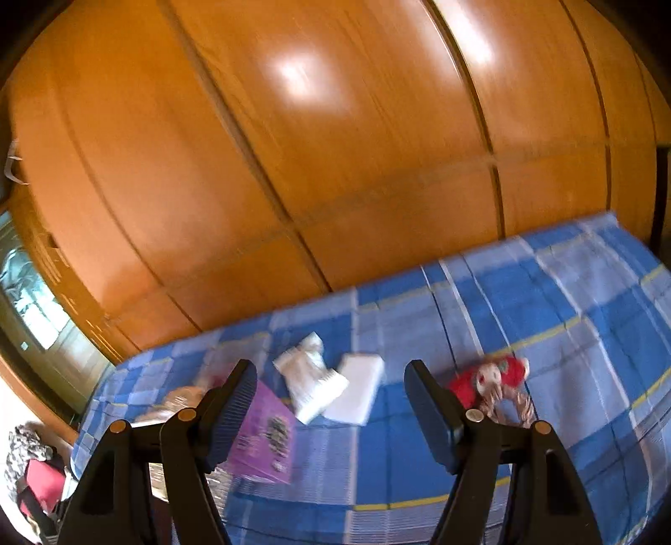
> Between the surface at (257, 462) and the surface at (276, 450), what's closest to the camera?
The surface at (257, 462) sits closer.
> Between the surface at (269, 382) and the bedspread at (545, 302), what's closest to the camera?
The bedspread at (545, 302) sits closer.
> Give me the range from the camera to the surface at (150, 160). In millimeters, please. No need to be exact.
Maybe 356 mm.
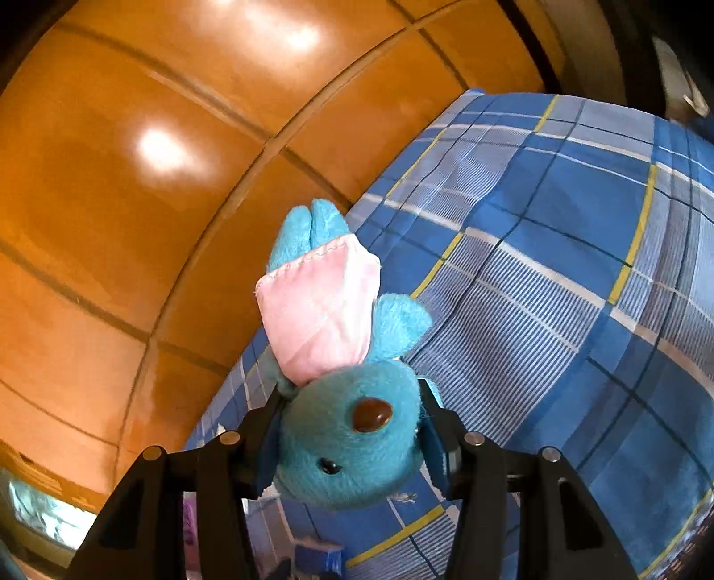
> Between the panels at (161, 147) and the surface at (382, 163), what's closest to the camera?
The panels at (161, 147) sit closer.
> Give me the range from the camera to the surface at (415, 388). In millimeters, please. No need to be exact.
Maybe 96 mm.
